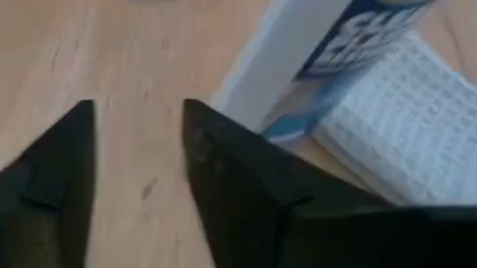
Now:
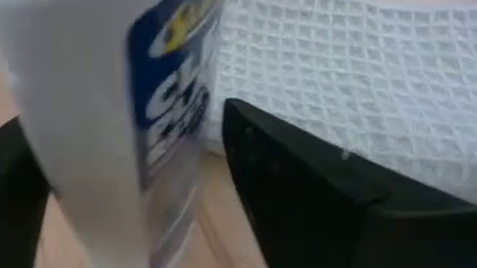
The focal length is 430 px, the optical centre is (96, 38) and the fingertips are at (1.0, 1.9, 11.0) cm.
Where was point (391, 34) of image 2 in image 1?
out of view
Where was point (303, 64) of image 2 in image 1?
[422, 123]
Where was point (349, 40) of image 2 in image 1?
[472, 130]
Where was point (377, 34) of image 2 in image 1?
out of view
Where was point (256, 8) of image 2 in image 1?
[410, 67]
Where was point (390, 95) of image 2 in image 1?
out of view
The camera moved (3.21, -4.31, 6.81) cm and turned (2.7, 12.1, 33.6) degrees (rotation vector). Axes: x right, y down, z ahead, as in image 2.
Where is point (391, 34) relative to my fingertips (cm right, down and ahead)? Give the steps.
In image 1: out of view, so can't triangulate
Estimated depth ≈ 18.4 cm
Right of the camera ≈ 12.8 cm
Down from the camera ≈ -0.2 cm
Offset = (right, down, depth) - fingertips = (12.8, -0.2, 18.4) - (1.0, 1.9, 11.0) = (11.8, -2.1, 7.4) cm
If I closed now, would that point be between the fingertips? no
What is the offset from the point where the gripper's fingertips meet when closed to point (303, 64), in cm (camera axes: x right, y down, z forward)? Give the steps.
In image 1: (422, 123)
Lens distortion: small
With the camera's turn undone = (422, 123) rotated by (-2.7, -12.1, -33.6) degrees = (300, -16)
Parallax in y = -16 - 64 = -80 px
Pixels from centre = -16 - 38 = -54 px
Depth = (focal length · move down - pixels from centre · move ahead) / parallax = (430 · (-4.31) - (-54) · 6.81) / (-80) = (-1853.3 - (-367.74)) / (-80) = -1485.56 / (-80) = 18.6 cm
Right of the camera = (x - centre x) · depth / focal length = (303 - 96) · 18.6 / 430 = 9.0 cm
Down from the camera = (y - centre y) · depth / focal length = (64 - 38) · 18.6 / 430 = 1.1 cm
Offset = (right, down, depth) - fingertips = (9.0, 1.1, 18.6) - (1.0, 1.9, 11.0) = (8.0, -0.8, 7.6) cm
If I closed now, would that point be between the fingertips? no
